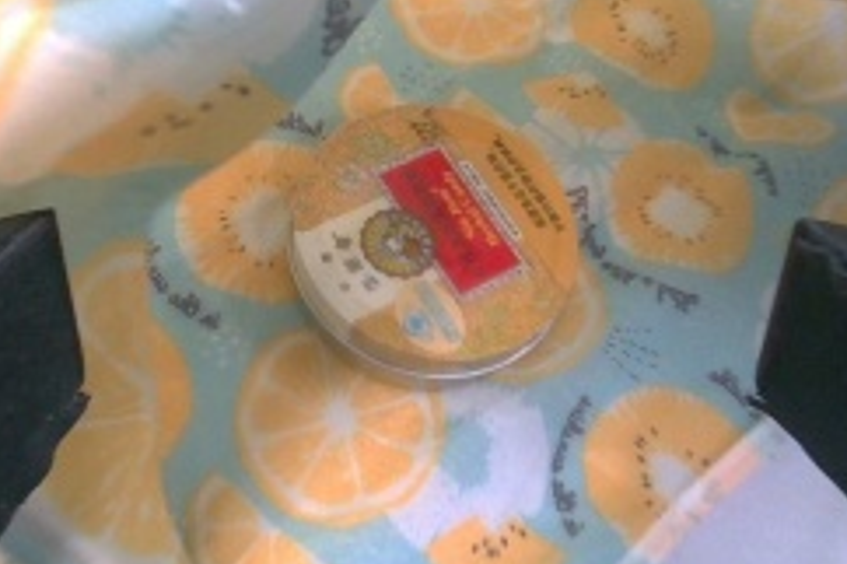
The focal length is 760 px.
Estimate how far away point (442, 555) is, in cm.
17.3
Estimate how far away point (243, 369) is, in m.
0.183
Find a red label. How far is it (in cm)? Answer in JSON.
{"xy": [432, 194], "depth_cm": 18.7}
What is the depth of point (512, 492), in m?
0.183
